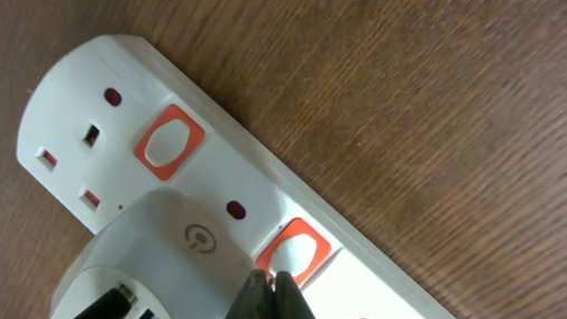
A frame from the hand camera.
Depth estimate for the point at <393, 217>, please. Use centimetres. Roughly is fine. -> 13 cm
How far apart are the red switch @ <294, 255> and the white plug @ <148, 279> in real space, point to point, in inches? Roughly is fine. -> 2 in
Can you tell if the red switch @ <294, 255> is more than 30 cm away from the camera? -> no
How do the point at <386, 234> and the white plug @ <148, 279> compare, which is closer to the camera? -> the white plug @ <148, 279>
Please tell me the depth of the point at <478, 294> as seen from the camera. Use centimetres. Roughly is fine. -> 13 cm
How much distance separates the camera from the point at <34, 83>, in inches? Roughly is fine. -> 6 in
